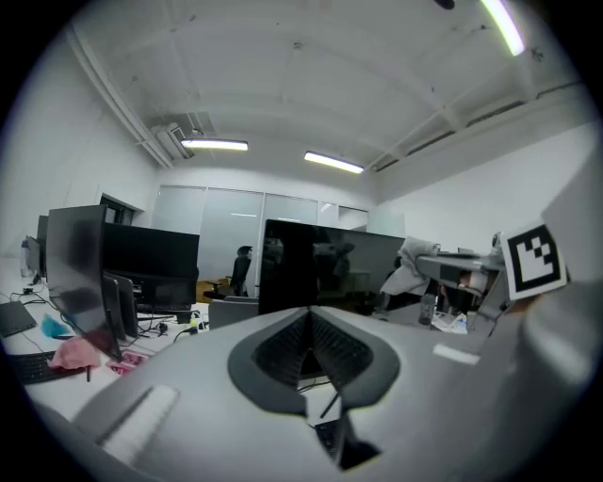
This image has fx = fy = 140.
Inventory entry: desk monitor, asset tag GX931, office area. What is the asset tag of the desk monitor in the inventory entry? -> The asset tag is GX931.
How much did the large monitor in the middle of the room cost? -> I can't tell its price from the photo.
Which is further off, the spot at column 339, row 111 or the spot at column 400, row 199? Use a full sentence. -> Given the spot at column 339, row 111 and the spot at column 400, row 199, the farther one from the lens is the spot at column 400, row 199.
Less than 0.6 feet from the camera: is that where the monitor at pixel column 325, row 268 is? -> no
Report the point-to-point distance between the spot at column 360, row 181 and the monitor at pixel column 325, row 268. Use a full sentence. -> From the spot at column 360, row 181 to the monitor at pixel column 325, row 268 it is 12.4 feet.
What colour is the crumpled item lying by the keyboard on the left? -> It is pink.
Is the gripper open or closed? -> It looks closed at the tips.
For my depth test, please say which of the spot at column 427, row 302 and the spot at column 360, row 181 is the farther object. Use a full sentence. -> Measured from the camera, the farther of the spot at column 427, row 302 and the spot at column 360, row 181 is the spot at column 360, row 181.
